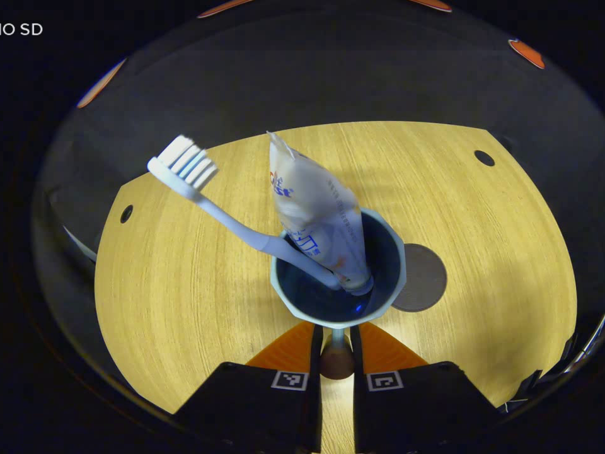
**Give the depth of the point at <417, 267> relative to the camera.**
Approximately 9.0 inches.

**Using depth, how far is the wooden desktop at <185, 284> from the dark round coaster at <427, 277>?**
I get 14.3 inches.

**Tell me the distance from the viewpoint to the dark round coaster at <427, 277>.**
8.6 inches.

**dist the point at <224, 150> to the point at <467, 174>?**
The distance is about 20.7 inches.

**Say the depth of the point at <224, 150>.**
I'd estimate 16.3 inches.

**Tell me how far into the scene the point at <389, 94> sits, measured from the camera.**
Roughly 11.7 inches.

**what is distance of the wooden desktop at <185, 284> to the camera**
Around 10.9 inches.

